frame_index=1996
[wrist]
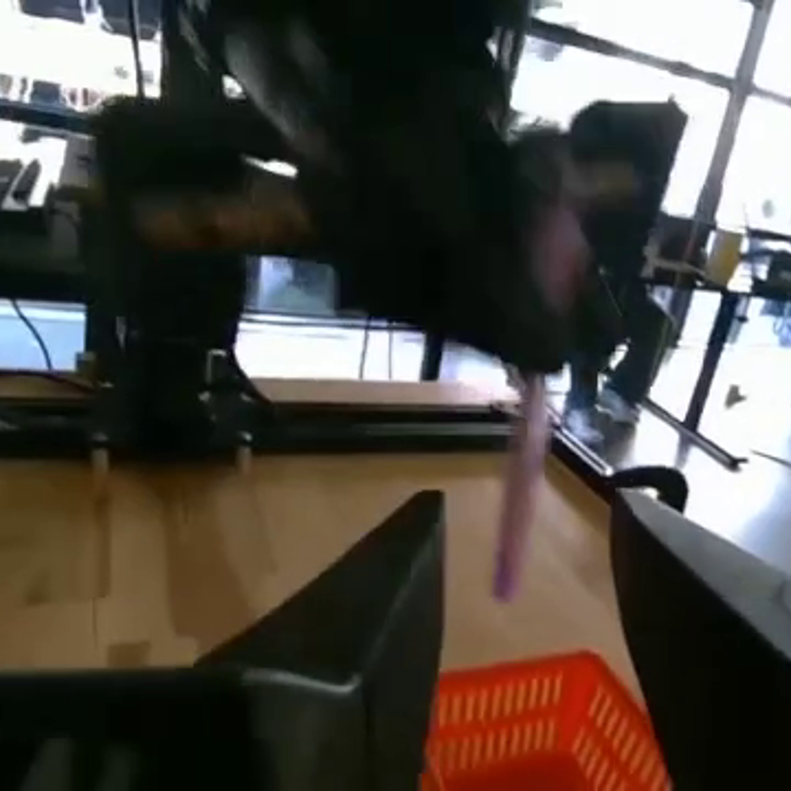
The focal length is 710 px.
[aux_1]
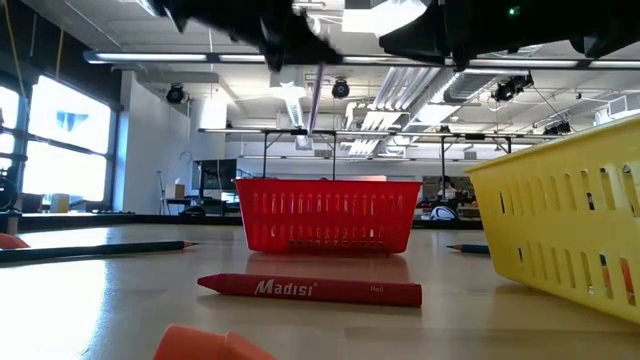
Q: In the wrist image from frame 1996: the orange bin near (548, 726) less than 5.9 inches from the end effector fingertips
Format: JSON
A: {"estimate": false}
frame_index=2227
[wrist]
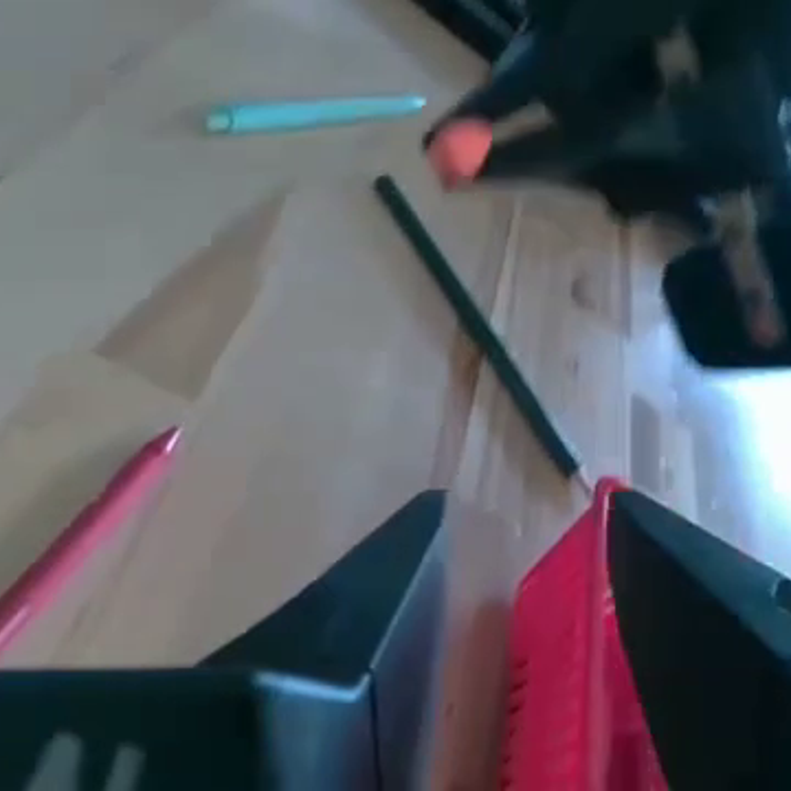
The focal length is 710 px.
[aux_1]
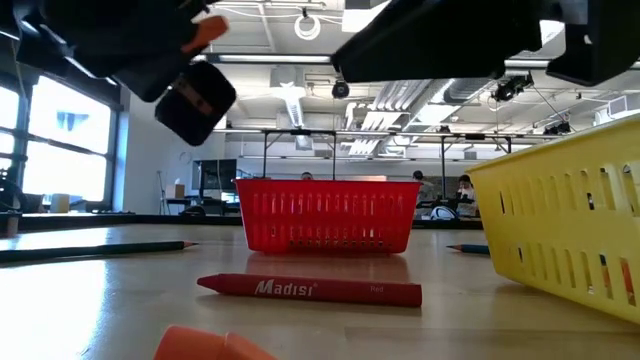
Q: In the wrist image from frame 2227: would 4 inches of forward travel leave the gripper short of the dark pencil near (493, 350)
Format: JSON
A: {"estimate": true}
